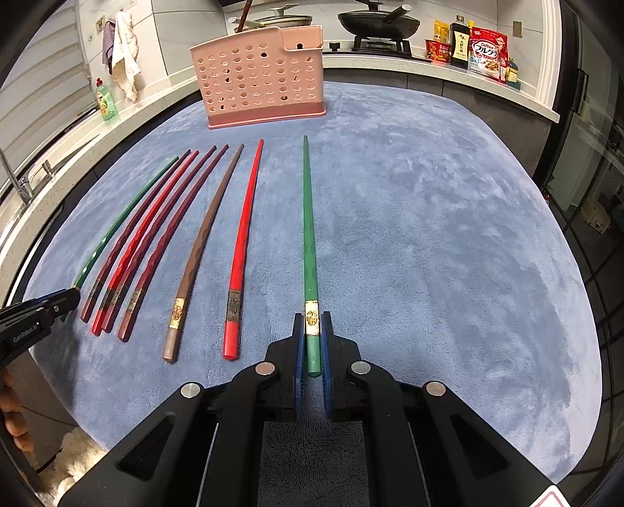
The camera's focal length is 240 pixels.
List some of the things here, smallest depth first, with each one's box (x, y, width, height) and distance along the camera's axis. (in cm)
- brown chopstick: [162, 144, 82, 219]; 11.4 cm
- red chopstick: [223, 139, 40, 221]; 13.5 cm
- red chopstick: [92, 150, 107, 186]; 17.6 cm
- pink plastic basket: [190, 26, 136, 103]; 24.6 cm

